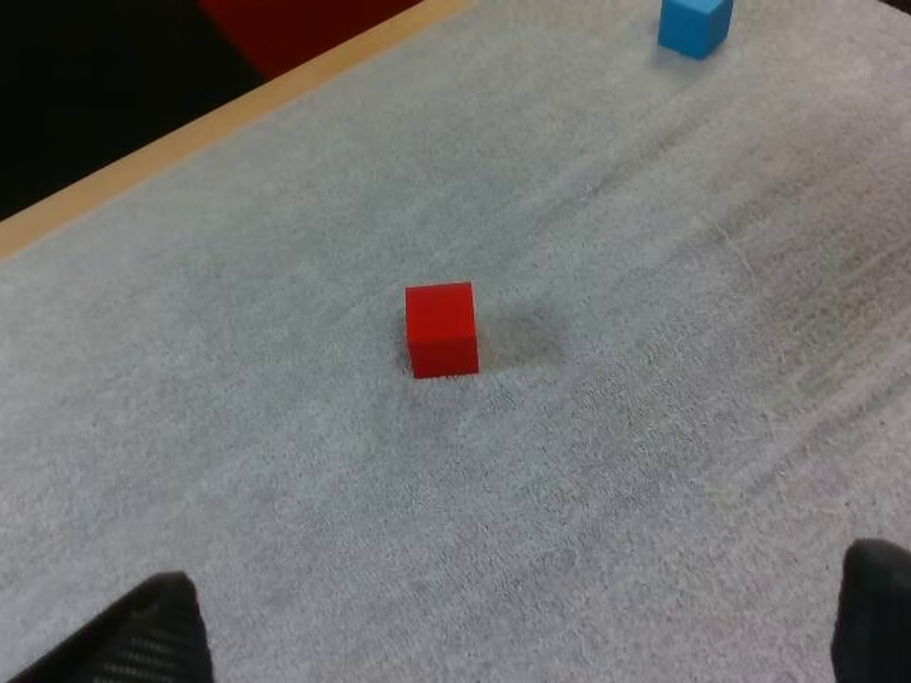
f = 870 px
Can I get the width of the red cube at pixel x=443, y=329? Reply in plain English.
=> Around 1.5 inches, I'd say.
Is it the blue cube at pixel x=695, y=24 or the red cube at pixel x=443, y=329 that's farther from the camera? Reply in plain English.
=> The blue cube lies farther out.
